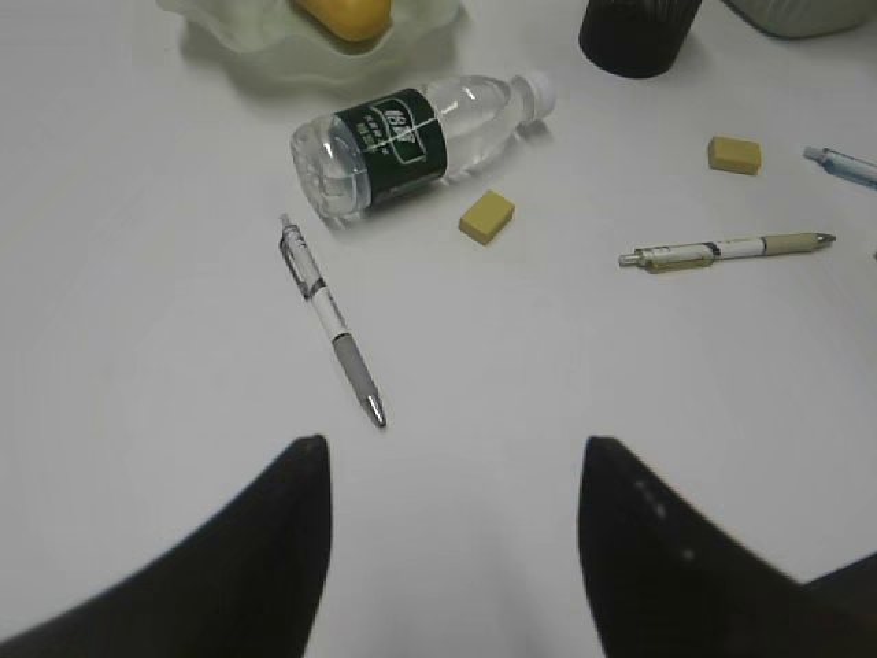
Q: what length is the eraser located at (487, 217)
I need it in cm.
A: 3.4 cm
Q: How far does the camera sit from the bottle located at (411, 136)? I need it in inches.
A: 15.5 in
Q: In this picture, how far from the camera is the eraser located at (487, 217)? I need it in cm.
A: 41.8 cm
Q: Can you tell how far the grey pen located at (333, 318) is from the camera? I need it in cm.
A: 37.2 cm
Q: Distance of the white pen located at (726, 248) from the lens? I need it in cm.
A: 42.3 cm
